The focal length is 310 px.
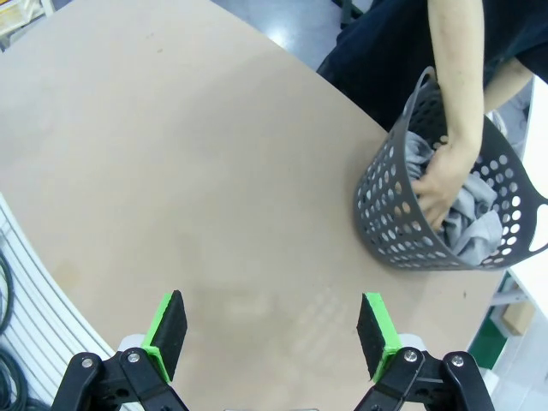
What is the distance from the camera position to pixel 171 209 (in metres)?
0.45

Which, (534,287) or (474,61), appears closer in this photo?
(474,61)

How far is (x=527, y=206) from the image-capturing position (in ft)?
1.17

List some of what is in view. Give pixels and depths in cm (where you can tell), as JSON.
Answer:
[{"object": "training pants", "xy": [479, 230], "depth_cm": 36.2}, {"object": "black mesh basket", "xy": [385, 214]}]

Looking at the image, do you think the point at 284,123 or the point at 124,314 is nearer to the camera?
the point at 124,314

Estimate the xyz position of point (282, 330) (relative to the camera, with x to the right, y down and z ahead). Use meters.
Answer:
(0.012, 0.169, 0.425)

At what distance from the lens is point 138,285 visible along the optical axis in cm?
40.6

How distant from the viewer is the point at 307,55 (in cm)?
171.2

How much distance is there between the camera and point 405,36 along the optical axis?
42.5 cm

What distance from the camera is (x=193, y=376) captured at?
0.38 meters

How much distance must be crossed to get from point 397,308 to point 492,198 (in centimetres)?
23.3

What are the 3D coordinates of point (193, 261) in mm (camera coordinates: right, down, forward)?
(-116, 69, 430)

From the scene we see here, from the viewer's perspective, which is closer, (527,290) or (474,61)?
(474,61)

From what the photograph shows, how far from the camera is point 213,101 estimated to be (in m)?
0.51

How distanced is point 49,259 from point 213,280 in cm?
26.5

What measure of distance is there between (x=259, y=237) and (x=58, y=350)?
37.0 cm

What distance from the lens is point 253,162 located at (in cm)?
48.9

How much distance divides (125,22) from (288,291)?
0.64 metres
